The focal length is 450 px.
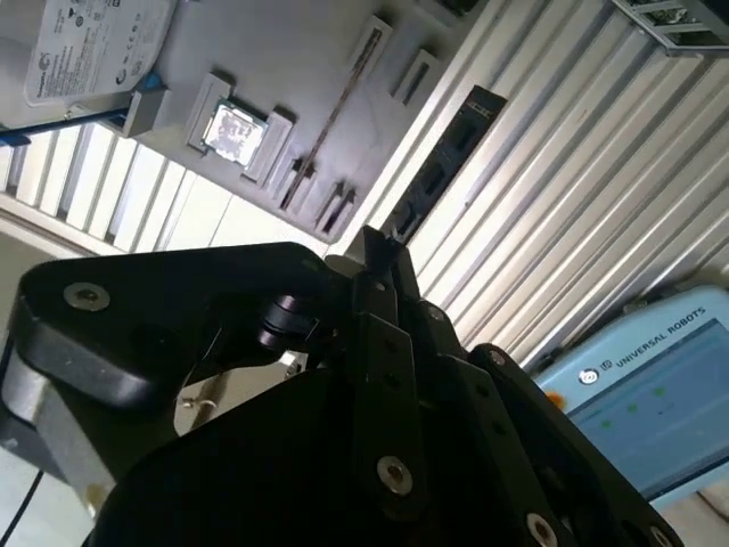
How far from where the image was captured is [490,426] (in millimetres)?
80

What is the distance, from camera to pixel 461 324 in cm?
40.2

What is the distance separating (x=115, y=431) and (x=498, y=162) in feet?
1.057

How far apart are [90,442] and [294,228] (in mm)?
310

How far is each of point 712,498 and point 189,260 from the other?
2.099 feet

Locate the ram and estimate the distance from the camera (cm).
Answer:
[336,103], 31.1 cm

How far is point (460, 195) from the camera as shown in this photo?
0.349m

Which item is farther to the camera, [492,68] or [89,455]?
[492,68]

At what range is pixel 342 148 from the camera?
32.5 centimetres

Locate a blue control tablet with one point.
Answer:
[655,389]

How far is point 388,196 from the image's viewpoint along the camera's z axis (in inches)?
13.74

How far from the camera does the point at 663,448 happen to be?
0.426 metres

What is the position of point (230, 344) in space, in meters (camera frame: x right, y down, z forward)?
(-0.030, 0.016, 0.101)

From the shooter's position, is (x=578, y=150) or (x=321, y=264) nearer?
(x=321, y=264)

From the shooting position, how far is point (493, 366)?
11.1 cm

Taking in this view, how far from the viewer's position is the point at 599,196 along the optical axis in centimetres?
34.6

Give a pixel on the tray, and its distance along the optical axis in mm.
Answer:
[297,68], 302 mm

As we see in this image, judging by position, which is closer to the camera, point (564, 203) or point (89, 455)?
point (89, 455)

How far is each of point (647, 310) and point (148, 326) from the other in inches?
15.46

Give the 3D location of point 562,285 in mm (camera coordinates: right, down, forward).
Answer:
(169, 11, 382)
